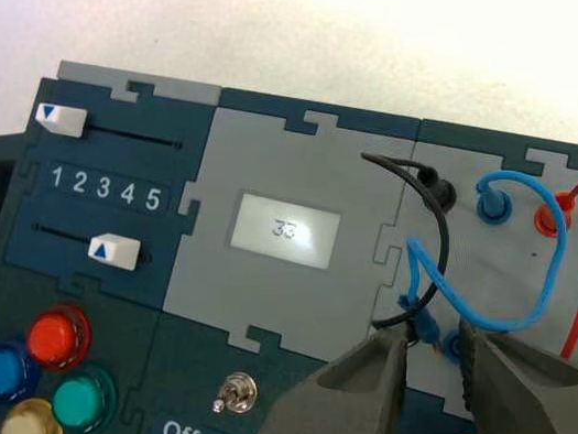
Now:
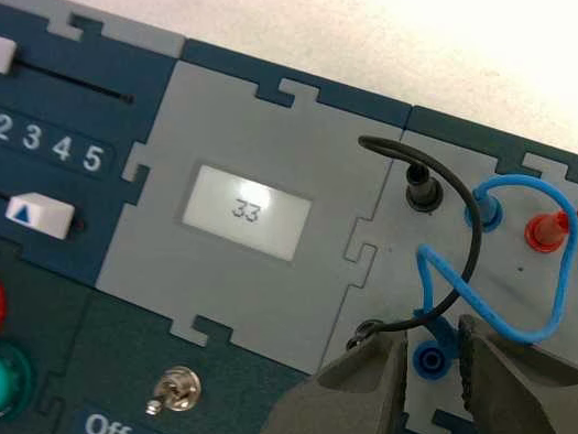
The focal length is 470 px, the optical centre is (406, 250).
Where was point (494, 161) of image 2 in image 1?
[500, 159]
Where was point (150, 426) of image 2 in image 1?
[217, 428]
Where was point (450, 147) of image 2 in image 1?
[458, 151]
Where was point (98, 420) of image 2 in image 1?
[173, 426]
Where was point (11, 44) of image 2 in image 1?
[83, 112]
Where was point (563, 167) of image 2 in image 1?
[563, 157]
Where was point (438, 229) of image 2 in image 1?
[455, 226]
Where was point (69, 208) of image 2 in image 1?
[137, 243]
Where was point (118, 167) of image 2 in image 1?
[174, 204]
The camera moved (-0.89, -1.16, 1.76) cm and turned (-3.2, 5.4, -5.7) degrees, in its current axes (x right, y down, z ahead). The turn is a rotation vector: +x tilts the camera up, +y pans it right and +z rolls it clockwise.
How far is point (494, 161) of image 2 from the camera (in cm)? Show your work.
In image 1: (500, 159)
Lens distortion: small
With the camera's turn undone = (500, 159) rotated by (3.2, -5.4, 5.7) degrees = (465, 141)
Parallax in x = 465 - 494 = -29 px
Pixels from centre = 465 - 406 = 59 px
Depth = (focal length * move right - pixels from centre * move ahead) / parallax = (470 * (-0.89) - 59 * 1.76) / (-29) = (-418.3 - 103.84) / (-29) = -522.14 / (-29) = 18.0 cm
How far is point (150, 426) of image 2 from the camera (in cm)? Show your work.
In image 1: (217, 428)
Lens distortion: small
With the camera's turn undone = (217, 428) rotated by (3.2, -5.4, 5.7) degrees = (151, 384)
Parallax in y = 384 - 426 = -42 px
Pixels from centre = 384 - 250 = 134 px
Depth = (focal length * move down - pixels from centre * move ahead) / parallax = (470 * (-1.16) - 134 * 1.76) / (-42) = (-545.2 - 235.84) / (-42) = -781.04 / (-42) = 18.6 cm
